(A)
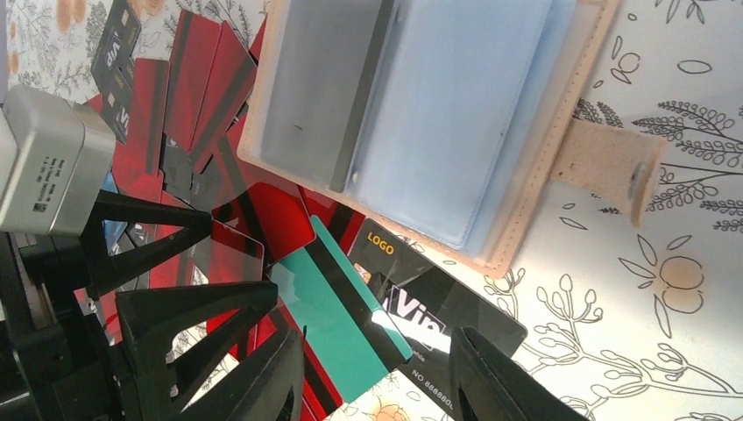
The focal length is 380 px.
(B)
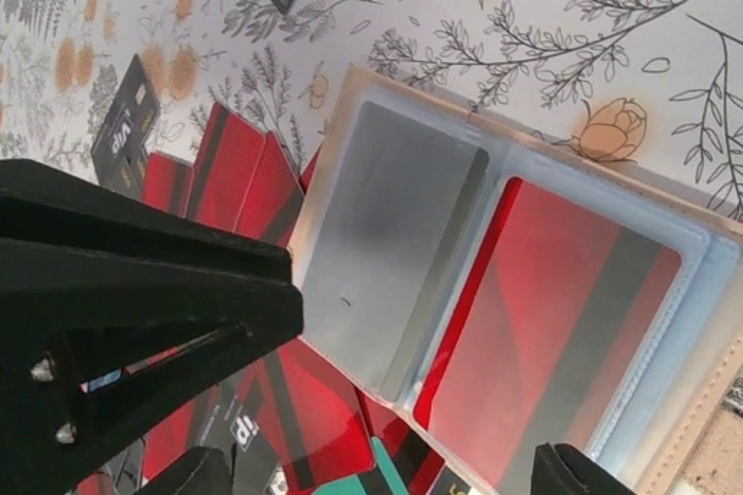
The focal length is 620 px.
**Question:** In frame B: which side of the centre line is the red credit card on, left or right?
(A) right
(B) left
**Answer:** A

